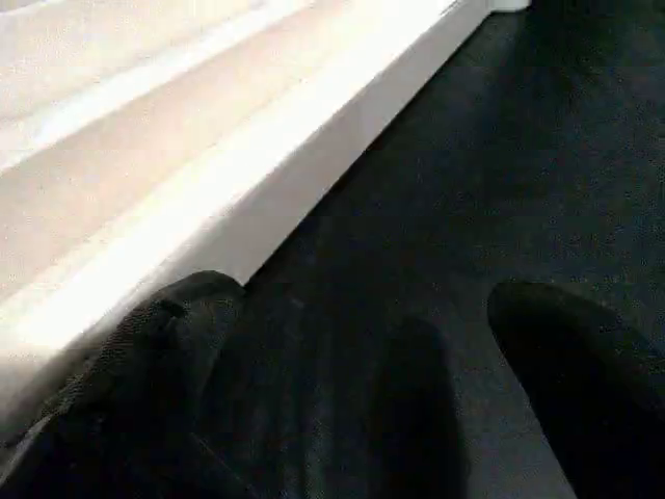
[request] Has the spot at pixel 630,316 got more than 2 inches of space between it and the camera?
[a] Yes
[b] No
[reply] a
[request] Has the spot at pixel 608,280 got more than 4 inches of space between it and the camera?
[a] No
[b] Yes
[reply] b
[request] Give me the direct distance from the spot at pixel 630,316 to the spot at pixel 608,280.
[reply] 17 millimeters
